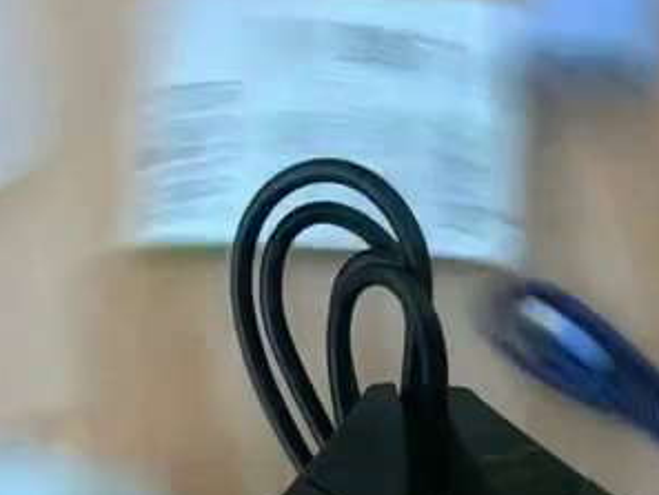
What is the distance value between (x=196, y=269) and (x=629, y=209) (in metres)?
0.15

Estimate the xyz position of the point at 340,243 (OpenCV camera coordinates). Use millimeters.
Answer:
(4, -1, 236)

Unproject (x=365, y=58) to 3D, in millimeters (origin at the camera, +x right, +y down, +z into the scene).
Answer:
(11, -58, 228)

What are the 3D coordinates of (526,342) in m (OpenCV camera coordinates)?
(0.061, 0.030, 0.219)

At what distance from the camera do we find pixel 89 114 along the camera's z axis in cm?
25.6

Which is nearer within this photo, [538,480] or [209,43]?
[538,480]

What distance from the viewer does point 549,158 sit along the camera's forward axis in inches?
9.67

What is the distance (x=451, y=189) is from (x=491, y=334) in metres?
0.05

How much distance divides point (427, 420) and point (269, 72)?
160mm

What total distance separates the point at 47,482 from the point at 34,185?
100 millimetres

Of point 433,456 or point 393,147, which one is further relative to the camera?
point 393,147

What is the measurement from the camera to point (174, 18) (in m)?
0.24

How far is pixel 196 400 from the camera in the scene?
23.3cm

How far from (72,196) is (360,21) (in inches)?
4.46

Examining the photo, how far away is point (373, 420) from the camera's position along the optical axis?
3.50 inches

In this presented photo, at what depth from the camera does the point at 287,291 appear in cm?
23.5

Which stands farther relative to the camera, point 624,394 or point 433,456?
point 624,394

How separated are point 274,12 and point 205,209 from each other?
0.07 metres

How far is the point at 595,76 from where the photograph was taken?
0.22 m

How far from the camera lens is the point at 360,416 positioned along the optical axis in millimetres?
91

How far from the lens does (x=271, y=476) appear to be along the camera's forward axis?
0.23m
